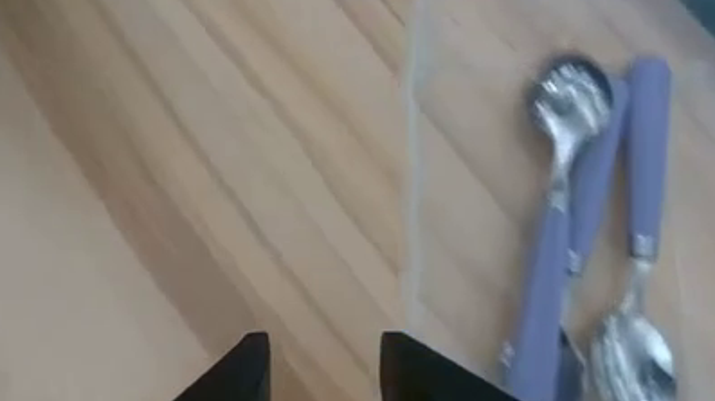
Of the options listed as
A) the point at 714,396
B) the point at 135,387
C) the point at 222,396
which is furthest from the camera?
the point at 714,396

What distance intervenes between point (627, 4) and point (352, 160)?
0.155 metres

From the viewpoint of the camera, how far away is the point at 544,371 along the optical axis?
9.68 inches

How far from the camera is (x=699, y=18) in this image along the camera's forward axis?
30.9 cm

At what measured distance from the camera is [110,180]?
26.3cm

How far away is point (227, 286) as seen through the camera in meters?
0.255

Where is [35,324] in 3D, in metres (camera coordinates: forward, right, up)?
(0.242, -0.145, -0.055)

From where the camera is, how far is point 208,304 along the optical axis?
0.252 meters

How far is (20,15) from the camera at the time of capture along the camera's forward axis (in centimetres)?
28.1

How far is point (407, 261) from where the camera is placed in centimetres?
26.6

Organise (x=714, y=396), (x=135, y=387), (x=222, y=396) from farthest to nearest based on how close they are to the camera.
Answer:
(x=714, y=396) → (x=135, y=387) → (x=222, y=396)

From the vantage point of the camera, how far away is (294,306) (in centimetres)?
25.6

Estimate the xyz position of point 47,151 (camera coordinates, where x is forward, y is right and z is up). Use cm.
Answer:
(26.3, -14.7, 2.4)

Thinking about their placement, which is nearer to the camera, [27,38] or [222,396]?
[222,396]

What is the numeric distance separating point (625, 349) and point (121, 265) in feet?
0.738

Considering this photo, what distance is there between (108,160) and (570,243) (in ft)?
0.701

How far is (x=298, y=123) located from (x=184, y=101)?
55 mm

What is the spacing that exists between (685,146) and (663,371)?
10.4 centimetres

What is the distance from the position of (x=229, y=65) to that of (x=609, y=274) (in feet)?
0.652

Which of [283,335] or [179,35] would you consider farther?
[179,35]

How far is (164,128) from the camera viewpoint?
0.891ft

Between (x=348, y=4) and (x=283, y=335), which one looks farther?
(x=348, y=4)

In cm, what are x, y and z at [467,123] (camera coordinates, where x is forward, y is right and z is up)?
(28.6, 5.0, 3.5)
